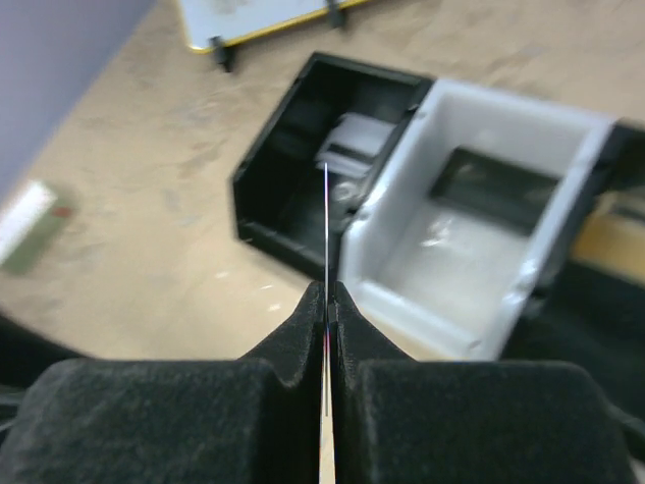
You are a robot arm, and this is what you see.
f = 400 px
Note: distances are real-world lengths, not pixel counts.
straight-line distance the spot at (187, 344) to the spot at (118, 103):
14.9 in
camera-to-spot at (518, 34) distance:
14.9 in
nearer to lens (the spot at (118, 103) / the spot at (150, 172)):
the spot at (150, 172)
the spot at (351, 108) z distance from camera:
15.5 in
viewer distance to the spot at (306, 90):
14.1 in
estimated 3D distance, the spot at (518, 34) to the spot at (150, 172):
17.0 in
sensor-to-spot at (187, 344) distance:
15.3 in
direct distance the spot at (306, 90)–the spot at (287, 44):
6.6 in
